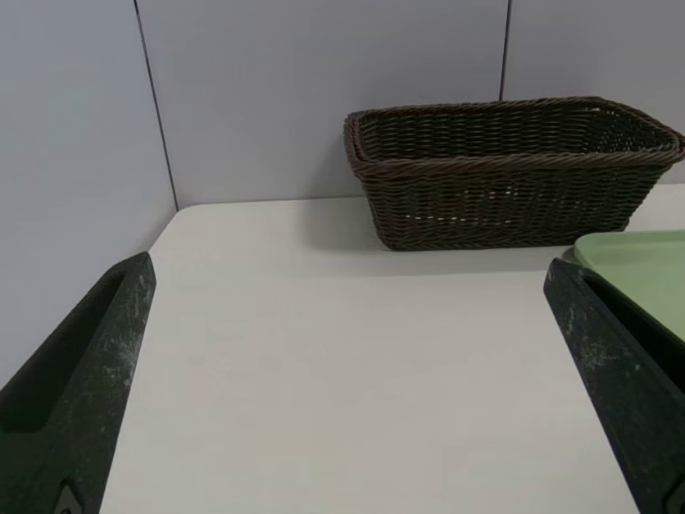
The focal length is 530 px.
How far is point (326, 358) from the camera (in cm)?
38.7
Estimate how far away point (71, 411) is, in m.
0.077
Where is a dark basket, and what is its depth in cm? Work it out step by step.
Location: (508, 193)
Opposite edges: (360, 182), (673, 165)
Size in the image = √((673 − 360)² + (182 − 165)²) = 313 px
True size ≈ 25.8 cm
Distance from the camera = focal length × true size / size in the image = 530 × 25.8 / 313 = 43.7 cm
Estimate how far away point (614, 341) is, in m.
0.094
